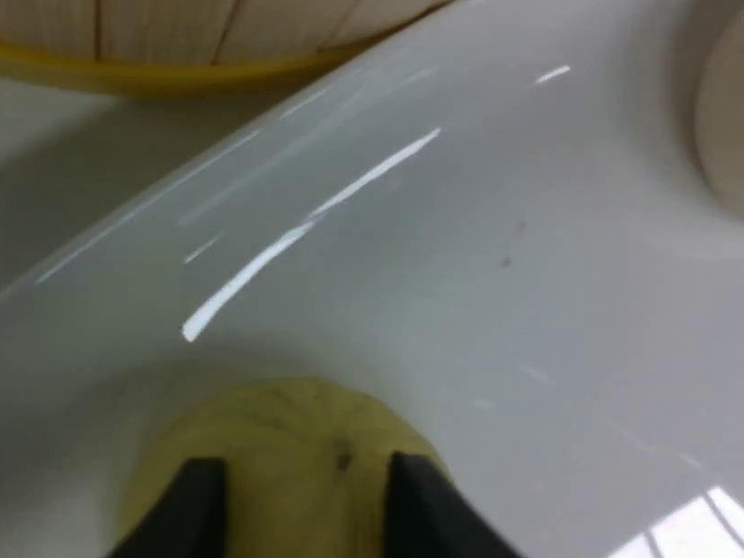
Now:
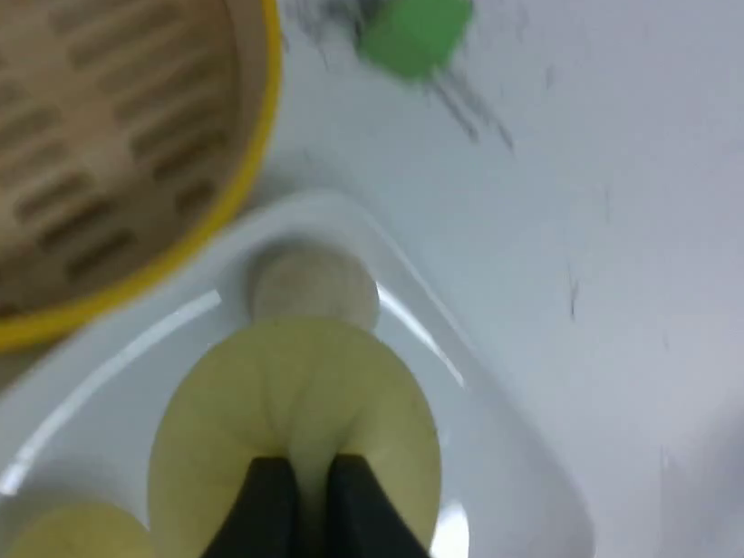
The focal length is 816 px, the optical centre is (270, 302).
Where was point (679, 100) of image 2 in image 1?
out of view
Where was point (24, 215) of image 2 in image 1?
out of view
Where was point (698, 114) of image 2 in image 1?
out of view
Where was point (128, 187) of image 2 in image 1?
out of view
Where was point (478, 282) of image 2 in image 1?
out of view
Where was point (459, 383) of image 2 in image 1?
out of view
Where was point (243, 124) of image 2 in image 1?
out of view
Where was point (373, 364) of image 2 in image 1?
moved
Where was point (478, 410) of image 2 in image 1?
out of view
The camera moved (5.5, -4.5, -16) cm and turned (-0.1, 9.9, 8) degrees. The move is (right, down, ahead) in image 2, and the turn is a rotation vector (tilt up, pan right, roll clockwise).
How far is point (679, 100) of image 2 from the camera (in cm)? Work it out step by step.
Match in image 1: out of view, so can't triangulate
Estimated depth ≈ 44.1 cm
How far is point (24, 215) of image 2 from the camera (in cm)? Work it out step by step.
Match in image 1: out of view, so can't triangulate
Estimated depth ≈ 28.9 cm
